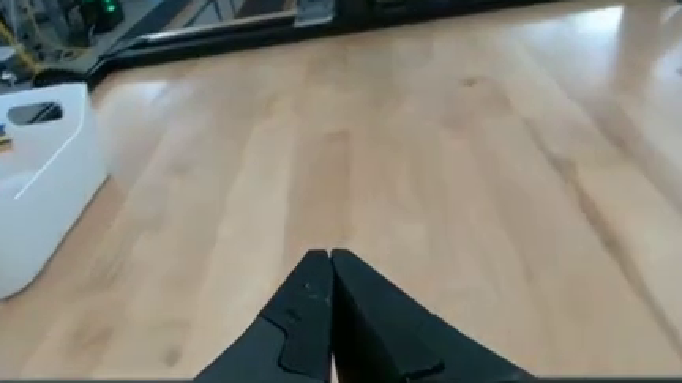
Question: How far is it from the spot at pixel (625, 49) over to the spot at pixel (589, 109) in meters? Tell me briefly.
Answer: About 0.137 metres, straight-line.

Question: What depth would a depth sensor at the camera report for the spot at pixel (625, 49) in meters? Tell me briefly.
Answer: Looks like 0.522 metres.

Question: What's the camera depth reading for the spot at pixel (610, 144) in meters? Tell me briefly.
Answer: Looks like 0.386 metres.

Question: what is distance of the spot at pixel (218, 141) to the camera
Measure in meters. Tell me briefly.
Answer: Depth: 0.484 metres.

Question: If I'm looking through this camera, how far away is the spot at pixel (204, 259) in meters? Tell me briefly.
Answer: Somewhere near 0.335 metres.

Question: What is the depth value of the spot at pixel (674, 103) in meters? Tell me briefly.
Answer: Maybe 0.423 metres.

Question: Give me the depth of the spot at pixel (589, 109). Measure in meters. Tell me briefly.
Answer: Roughly 0.433 metres.

